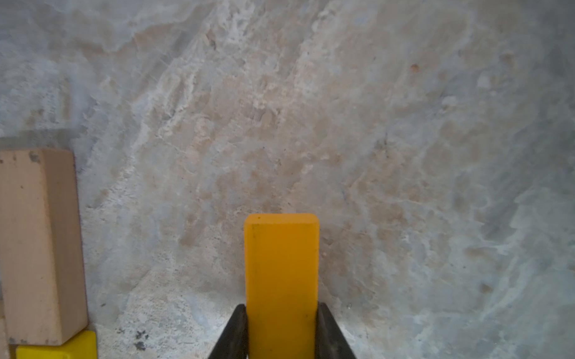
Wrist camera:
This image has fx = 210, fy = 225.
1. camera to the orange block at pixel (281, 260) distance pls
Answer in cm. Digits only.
7.9
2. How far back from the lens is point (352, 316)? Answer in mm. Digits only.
105
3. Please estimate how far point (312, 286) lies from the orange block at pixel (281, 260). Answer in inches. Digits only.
0.6
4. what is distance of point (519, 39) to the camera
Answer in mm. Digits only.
102
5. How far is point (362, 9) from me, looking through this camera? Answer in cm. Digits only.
10.3
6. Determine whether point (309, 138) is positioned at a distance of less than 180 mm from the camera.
Yes
